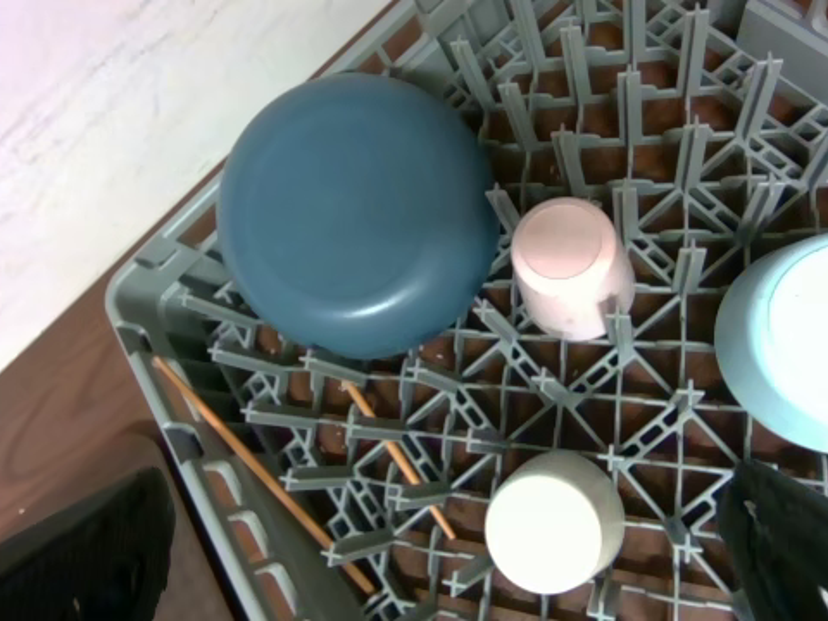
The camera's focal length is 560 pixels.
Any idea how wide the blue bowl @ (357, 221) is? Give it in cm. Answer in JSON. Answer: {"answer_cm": 18.4}
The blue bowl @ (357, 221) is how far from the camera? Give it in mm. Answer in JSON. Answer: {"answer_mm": 351}
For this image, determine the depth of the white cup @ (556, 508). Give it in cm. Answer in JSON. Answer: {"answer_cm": 27.3}
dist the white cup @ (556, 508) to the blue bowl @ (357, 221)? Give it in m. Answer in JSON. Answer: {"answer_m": 0.202}
